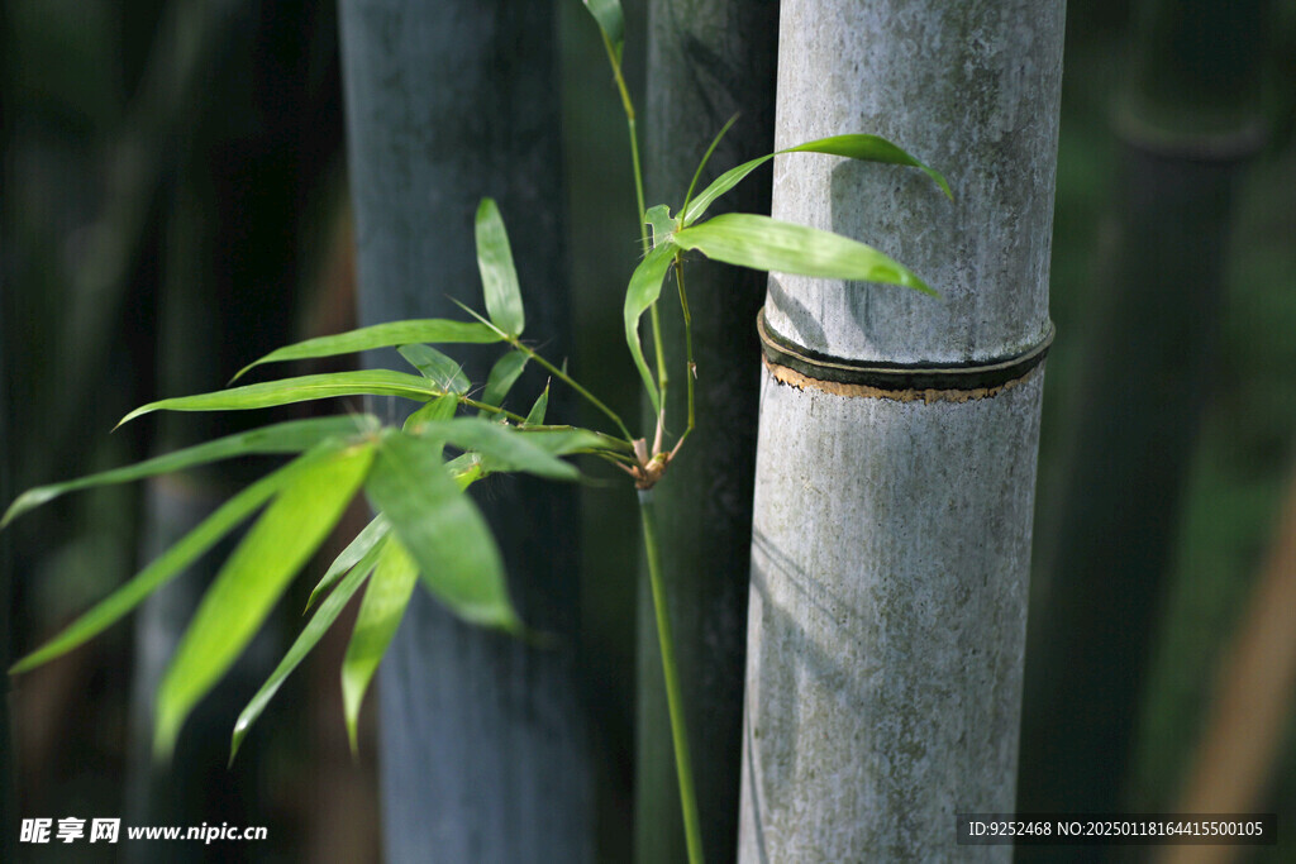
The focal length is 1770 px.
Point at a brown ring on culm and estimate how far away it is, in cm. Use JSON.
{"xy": [896, 370], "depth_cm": 61.0}
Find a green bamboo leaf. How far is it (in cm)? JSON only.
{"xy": [301, 392], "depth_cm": 61.1}
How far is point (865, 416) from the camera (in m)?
0.62
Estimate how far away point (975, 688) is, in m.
0.65
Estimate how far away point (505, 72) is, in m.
0.86
